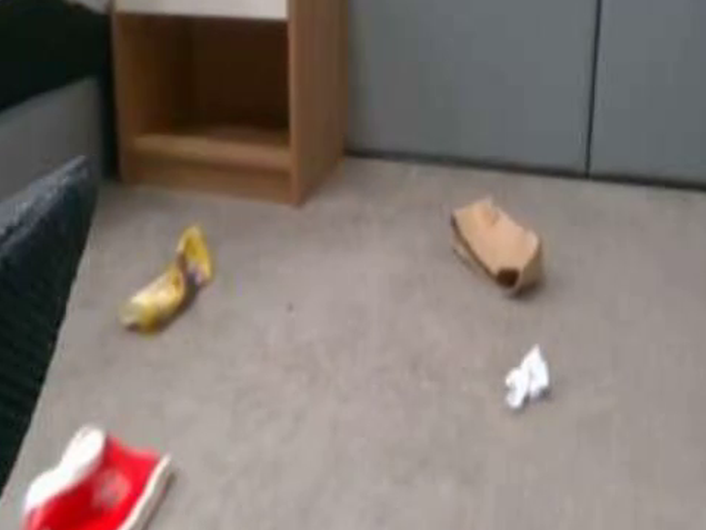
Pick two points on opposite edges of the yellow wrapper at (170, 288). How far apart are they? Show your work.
Real size ≈ 15.5 cm
Edge pixels: (136, 330), (206, 245)
Size in the image = √((206 - 136)² + (330 - 245)²) = 110 px
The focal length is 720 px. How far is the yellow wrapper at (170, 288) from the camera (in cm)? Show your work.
Depth = focal length · real size / size in the image = 720 · 15.5 / 110 = 101.5 cm
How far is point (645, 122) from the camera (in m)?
1.47
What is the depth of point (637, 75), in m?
1.45
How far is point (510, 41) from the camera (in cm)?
150.9
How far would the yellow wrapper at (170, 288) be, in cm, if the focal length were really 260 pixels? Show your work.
Depth = focal length · real size / size in the image = 260 · 15.5 / 110 = 36.6 cm
